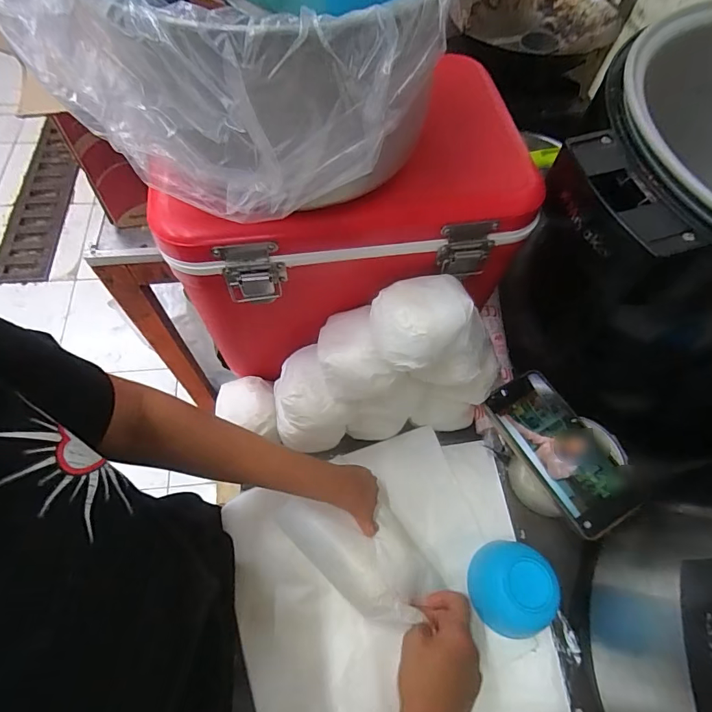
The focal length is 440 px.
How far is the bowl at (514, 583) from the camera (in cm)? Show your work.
Endpoints: (514, 541), (514, 639)
Physical span ≈ 9.8 cm
Span in the image = 639 - 541 = 98 px
Distance from the camera = focal length × physical span / span in the image = 440 × 9.8 / 98 = 44.0 cm
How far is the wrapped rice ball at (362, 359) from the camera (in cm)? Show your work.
Endpoints: (337, 313), (371, 397)
Physical span ≈ 8.4 cm
Span in the image = √((371 - 337)² + (397 - 313)²) = 91 px
Distance from the camera = focal length × physical span / span in the image = 440 × 8.4 / 91 = 40.6 cm
